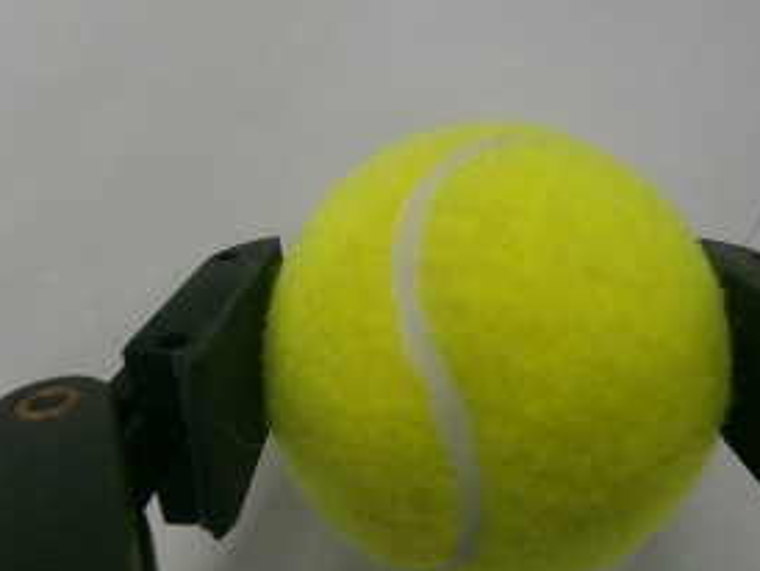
Find the distance between the yellow-green tennis ball and the camera. Use mm. Answer: about 71mm
How wide does the yellow-green tennis ball measure? Use mm. Answer: about 64mm
